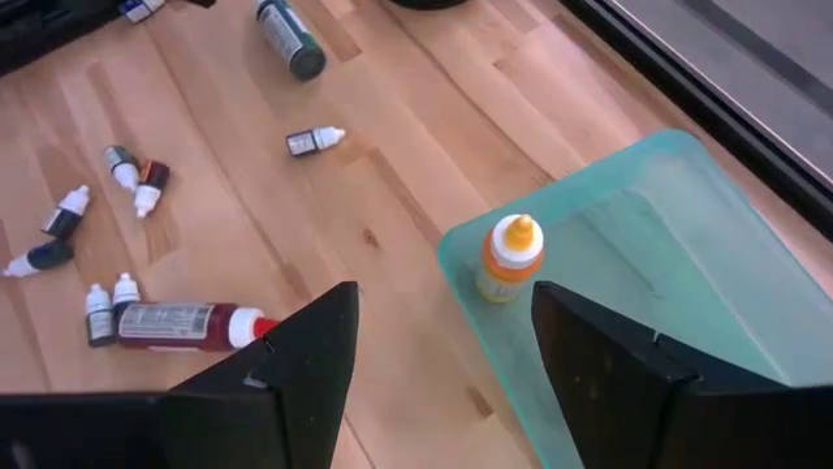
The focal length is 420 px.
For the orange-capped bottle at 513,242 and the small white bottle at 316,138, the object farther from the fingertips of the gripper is the small white bottle.
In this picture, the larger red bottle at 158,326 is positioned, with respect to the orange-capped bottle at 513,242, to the left.
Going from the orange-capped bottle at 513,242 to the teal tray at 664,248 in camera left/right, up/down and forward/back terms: 14 cm to the right, 1 cm down and 10 cm forward.
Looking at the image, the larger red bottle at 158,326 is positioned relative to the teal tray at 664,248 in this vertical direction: down.
